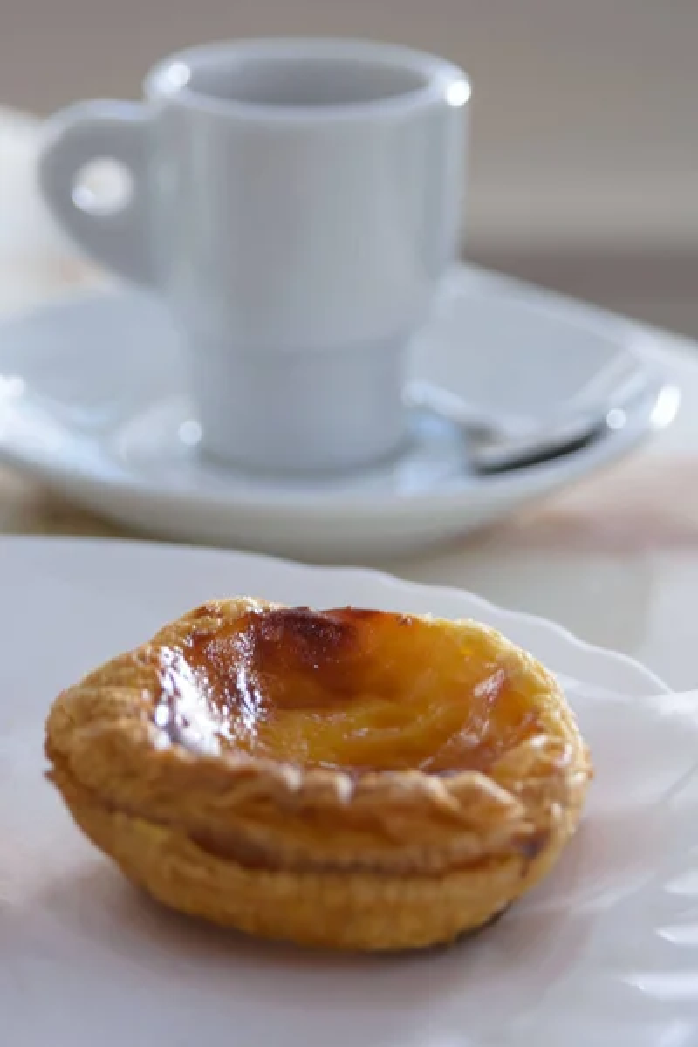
| the white espresso cup at (281, 231) span across | 6.8 cm |
| the cup rim at (309, 47)/the caramelized custard filling at (342, 691) farther from lens | The cup rim |
| the custard tart at (325, 772) z-depth | 30.8 cm |
| distance camera to the white espresso cup at (281, 231) | 45.1 cm |
| length estimate for the custard tart at (325, 772) | 6.9 cm |
| the cup rim at (309, 47) max extent | 6.2 cm |
